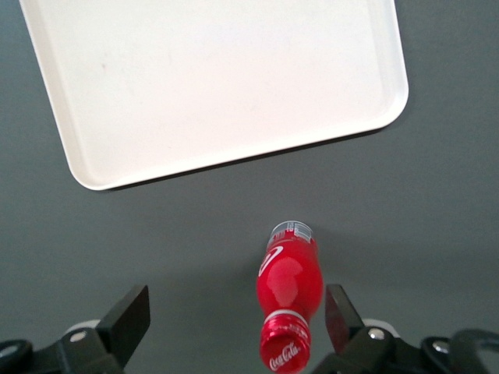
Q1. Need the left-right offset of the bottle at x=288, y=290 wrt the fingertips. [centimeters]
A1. right by 3.3

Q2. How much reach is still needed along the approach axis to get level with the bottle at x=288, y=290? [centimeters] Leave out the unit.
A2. 4.3

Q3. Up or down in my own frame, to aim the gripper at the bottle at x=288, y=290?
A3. down

